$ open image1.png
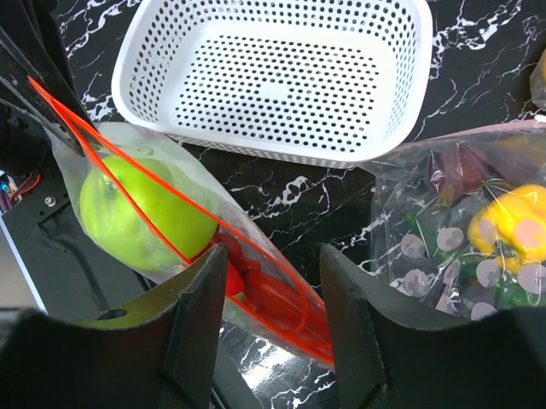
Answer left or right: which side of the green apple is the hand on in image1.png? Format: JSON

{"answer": "right"}

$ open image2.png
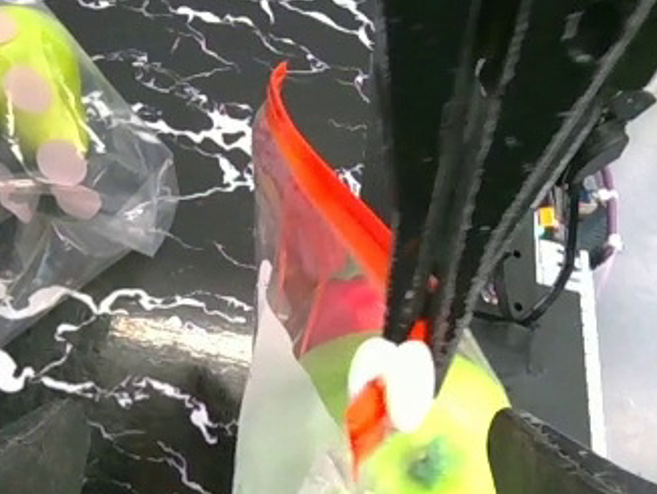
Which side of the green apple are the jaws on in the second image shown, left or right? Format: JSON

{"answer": "right"}

